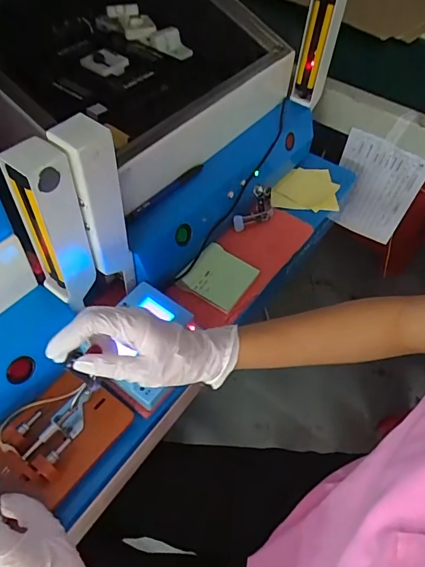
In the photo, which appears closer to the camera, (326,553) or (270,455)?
(326,553)

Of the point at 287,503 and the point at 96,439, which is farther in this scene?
the point at 287,503

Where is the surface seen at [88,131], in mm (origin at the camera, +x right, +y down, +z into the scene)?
(-97, -119, 333)

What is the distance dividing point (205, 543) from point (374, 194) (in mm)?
607

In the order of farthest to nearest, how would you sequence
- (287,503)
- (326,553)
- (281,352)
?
(287,503) > (281,352) > (326,553)

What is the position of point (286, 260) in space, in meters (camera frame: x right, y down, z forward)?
(0.099, -0.031, 0.574)

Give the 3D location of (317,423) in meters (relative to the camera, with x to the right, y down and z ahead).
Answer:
(0.258, 0.345, 1.049)

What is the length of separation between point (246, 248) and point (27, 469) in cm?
35.0

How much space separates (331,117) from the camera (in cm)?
69.6

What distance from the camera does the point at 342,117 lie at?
69.8 cm

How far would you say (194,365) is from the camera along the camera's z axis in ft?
1.22

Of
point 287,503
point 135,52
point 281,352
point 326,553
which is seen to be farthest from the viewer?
point 135,52

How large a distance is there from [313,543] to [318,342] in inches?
6.83

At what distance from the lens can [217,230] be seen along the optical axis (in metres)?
0.56

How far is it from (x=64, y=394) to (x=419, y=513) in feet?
1.10

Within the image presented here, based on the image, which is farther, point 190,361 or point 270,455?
point 270,455

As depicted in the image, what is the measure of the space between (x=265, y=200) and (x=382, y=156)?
0.25 m

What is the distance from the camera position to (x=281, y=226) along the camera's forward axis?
598mm

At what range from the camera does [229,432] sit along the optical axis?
41.65 inches

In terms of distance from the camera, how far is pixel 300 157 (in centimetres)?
66.9

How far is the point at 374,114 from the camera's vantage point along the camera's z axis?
2.253 feet

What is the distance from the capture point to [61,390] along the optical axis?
0.44 meters

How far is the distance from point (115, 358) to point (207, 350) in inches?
3.21
